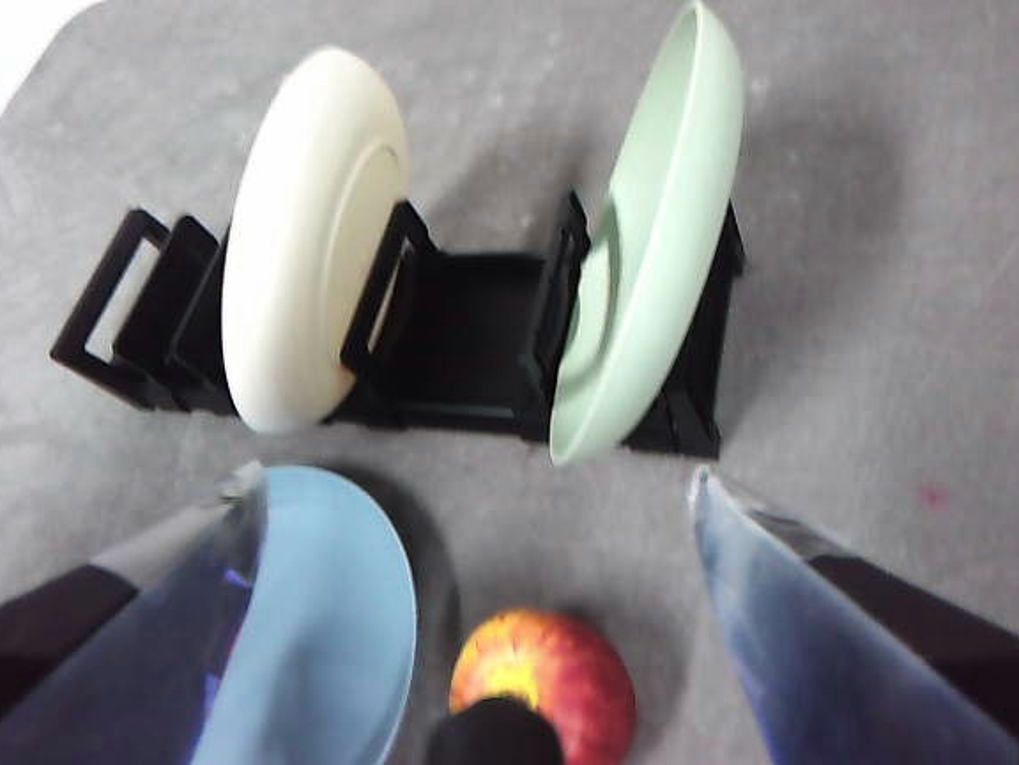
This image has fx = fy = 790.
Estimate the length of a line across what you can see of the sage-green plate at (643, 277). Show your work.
Actual size: about 15.8 cm
Edge pixels: (584, 455), (723, 29)
Size in pixels = sqrt((723 - 584)^2 + (455 - 29)^2) = 448 px
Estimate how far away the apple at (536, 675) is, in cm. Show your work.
Actual size: about 7.1 cm
Edge pixels: (467, 643), (635, 721)
Size in pixels = sqrt((635 - 467)^2 + (721 - 643)^2) = 185 px
Depth = focal length * actual size / size in pixels = 790 * 7.1 / 185 = 30.3 cm
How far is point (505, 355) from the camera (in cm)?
45.5
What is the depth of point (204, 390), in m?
0.51
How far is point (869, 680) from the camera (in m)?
0.09
